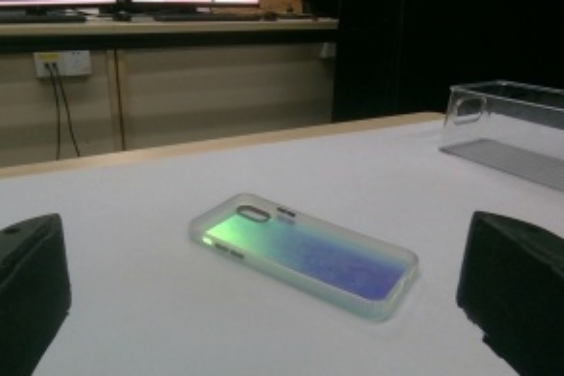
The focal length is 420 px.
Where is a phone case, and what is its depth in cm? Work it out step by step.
Location: (307, 254)
Edges: (199, 217), (405, 290)
Size in the image = sqrt((405 - 199)^2 + (290 - 217)^2) = 219 px
Actual size ≈ 15.6 cm
Distance = focal length * actual size / size in the image = 420 * 15.6 / 219 = 29.9 cm
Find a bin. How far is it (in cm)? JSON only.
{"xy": [547, 136], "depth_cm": 38.5}
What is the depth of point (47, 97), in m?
1.350
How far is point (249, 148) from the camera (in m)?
0.482
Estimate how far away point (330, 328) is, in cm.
22.7
